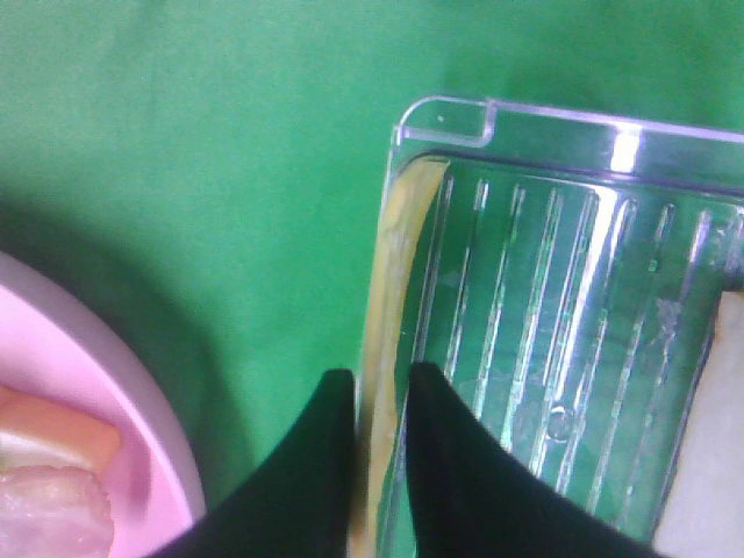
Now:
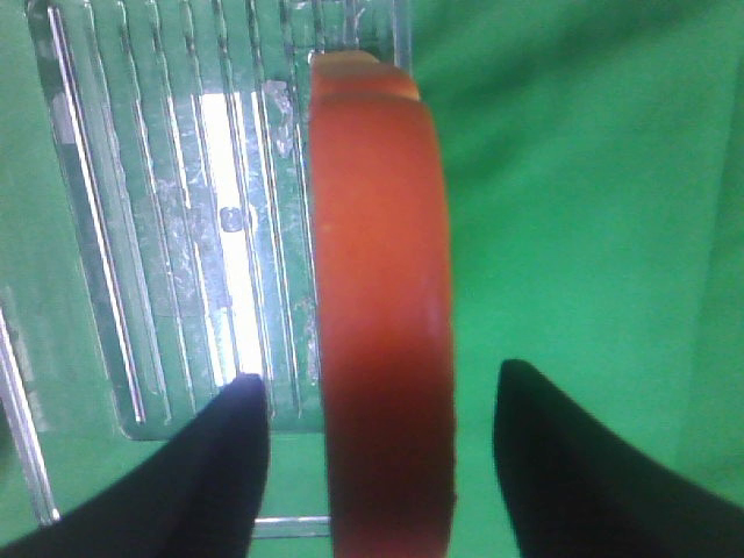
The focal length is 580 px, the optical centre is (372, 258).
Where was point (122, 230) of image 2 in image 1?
hidden
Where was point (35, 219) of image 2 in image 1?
hidden
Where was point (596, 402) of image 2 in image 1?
out of view
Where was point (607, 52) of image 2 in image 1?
out of view
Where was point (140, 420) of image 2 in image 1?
out of view
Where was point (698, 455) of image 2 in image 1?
out of view
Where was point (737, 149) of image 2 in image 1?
out of view
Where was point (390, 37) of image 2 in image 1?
out of view
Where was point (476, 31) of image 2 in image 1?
out of view
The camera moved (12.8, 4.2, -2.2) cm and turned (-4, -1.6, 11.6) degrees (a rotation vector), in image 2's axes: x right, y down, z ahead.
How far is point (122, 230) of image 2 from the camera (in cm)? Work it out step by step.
In image 1: hidden, so can't triangulate
Depth ≈ 22.0 cm
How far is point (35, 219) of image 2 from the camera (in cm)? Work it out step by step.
In image 1: hidden, so can't triangulate
Depth ≈ 21.9 cm
